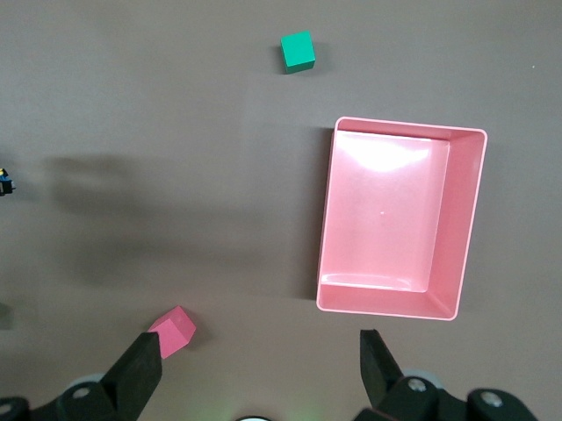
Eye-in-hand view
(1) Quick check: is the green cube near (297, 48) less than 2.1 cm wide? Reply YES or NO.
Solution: NO.
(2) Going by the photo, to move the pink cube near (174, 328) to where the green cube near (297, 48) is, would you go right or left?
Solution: Right.
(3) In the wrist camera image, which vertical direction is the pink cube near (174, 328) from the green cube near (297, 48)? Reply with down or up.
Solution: Down.
